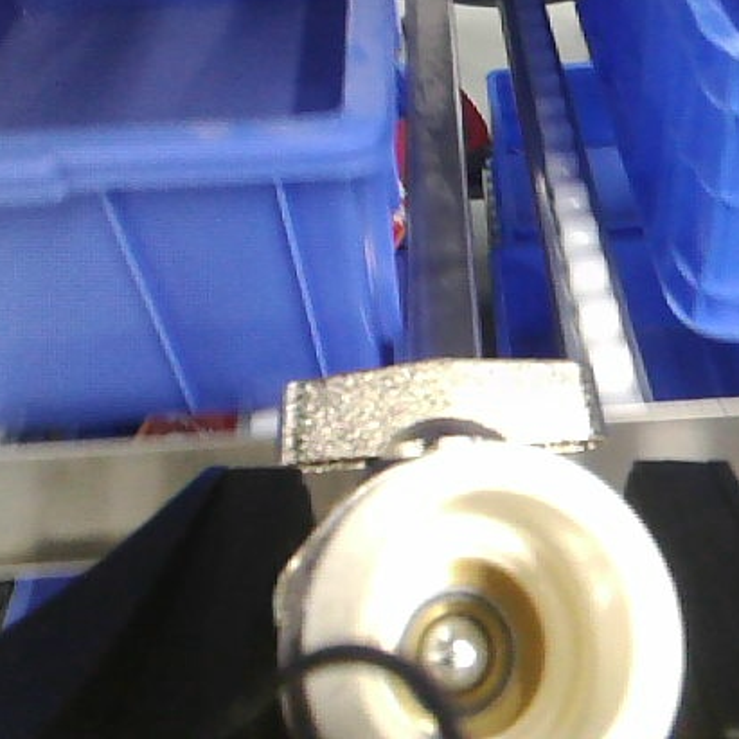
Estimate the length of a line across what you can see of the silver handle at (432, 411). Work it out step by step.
Actual size: about 4.6 cm
Edges: (281, 422), (594, 400)
Size in pixels = sqrt((594 - 281)^2 + (422 - 400)^2) = 314 px
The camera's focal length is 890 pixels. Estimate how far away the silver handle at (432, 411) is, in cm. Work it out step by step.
Distance = focal length * actual size / size in pixels = 890 * 4.6 / 314 = 13.0 cm
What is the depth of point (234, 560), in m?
0.097
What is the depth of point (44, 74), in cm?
66.9
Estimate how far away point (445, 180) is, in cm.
54.6
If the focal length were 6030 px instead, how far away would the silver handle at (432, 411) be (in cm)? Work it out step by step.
Distance = focal length * actual size / size in pixels = 6030 * 4.6 / 314 = 88.3 cm
